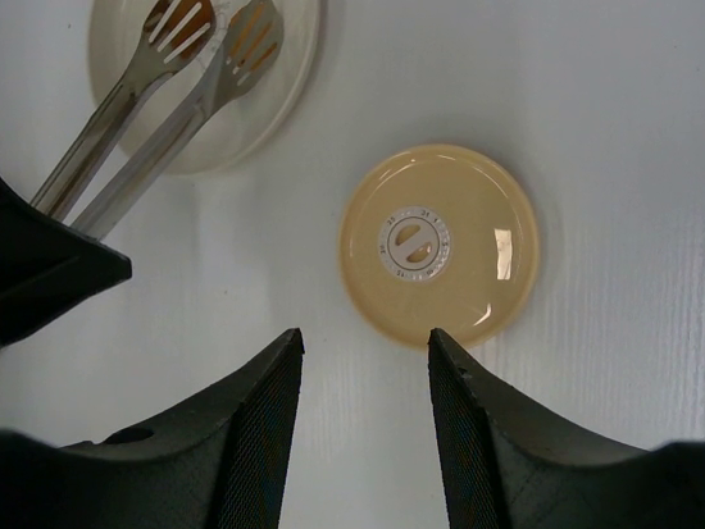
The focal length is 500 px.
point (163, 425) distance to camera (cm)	7.8
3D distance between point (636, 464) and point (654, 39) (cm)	26.6
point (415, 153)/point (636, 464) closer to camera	point (636, 464)
